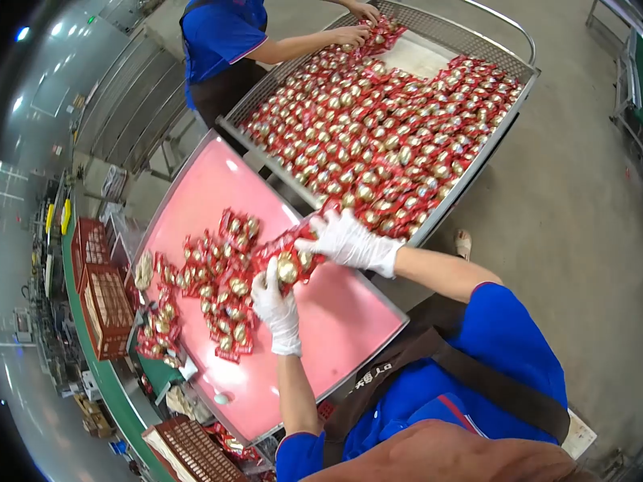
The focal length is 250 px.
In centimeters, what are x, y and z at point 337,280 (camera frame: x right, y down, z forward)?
(4.1, 10.6, 66.3)

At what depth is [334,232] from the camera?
1.436 feet

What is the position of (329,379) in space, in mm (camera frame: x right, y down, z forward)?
(16, 408, 648)

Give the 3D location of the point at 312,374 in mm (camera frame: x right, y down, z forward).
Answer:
(-34, 400, 665)

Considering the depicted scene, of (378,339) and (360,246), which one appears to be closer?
(360,246)

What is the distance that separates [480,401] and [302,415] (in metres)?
0.345

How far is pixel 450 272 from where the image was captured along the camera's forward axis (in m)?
0.354

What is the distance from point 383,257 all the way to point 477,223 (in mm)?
1134

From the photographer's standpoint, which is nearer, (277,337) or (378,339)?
(277,337)

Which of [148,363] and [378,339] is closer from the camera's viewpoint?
[378,339]

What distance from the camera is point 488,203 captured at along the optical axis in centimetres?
120.6

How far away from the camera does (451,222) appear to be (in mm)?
1252

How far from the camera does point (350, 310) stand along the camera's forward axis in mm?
639

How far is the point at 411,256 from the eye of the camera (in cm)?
38.4

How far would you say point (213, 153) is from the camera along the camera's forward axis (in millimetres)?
913

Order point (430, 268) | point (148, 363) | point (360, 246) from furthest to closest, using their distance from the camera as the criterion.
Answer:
1. point (148, 363)
2. point (360, 246)
3. point (430, 268)

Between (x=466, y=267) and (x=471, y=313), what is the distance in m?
0.084

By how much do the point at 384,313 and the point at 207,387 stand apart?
2.615 ft

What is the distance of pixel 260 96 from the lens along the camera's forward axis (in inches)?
34.15

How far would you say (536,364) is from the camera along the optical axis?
0.458 ft

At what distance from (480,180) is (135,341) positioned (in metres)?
2.109

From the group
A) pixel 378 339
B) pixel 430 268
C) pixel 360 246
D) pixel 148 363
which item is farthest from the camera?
pixel 148 363

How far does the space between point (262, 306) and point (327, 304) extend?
242 millimetres
